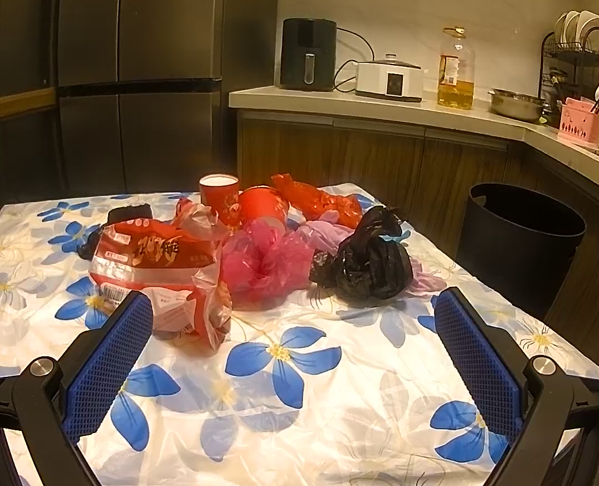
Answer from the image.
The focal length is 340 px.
pixel 416,443 depth from viewpoint - 23.2 cm
pixel 118,6 → pixel 316,276 length - 107.9 cm
more distant of pixel 298,7 / pixel 108,419 - pixel 298,7
nearer of pixel 272,35 and pixel 118,6 - pixel 118,6
shallower of pixel 364,104 and pixel 316,276 - pixel 316,276
Distance (pixel 364,104, pixel 272,35) - 69.6 cm
